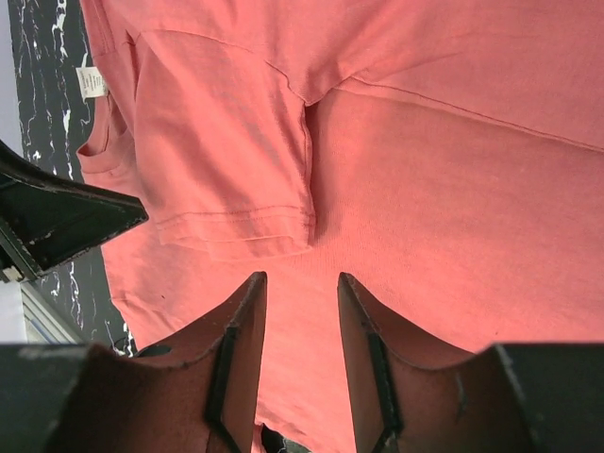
What's the spatial distance between the surface at <284, 400> and the surface at <33, 189>?
(A) 132 millimetres
(B) 71 millimetres
(C) 247 millimetres
C
So how far is the surface at <391, 376> from the surface at <557, 209>?
(A) 346 millimetres
(B) 231 millimetres
(C) 154 millimetres
(D) 518 millimetres
C
The surface at <317, 253> from the surface at <156, 142>, distance?
(A) 106 millimetres
(B) 71 millimetres
(C) 158 millimetres
C
which is deeper the surface at <557, 209> or the surface at <391, 376>
(A) the surface at <391, 376>
(B) the surface at <557, 209>
B
Which is closer to where the photo was taken from, the surface at <284, 400> or the surface at <33, 189>?
(A) the surface at <33, 189>
(B) the surface at <284, 400>
A
How far does the surface at <156, 142> lie from the point of view of this shot?
(A) 534 millimetres
(B) 292 millimetres
B
does the surface at <317, 253> sit further than 600 millimetres away from the lens
(A) No
(B) Yes
A
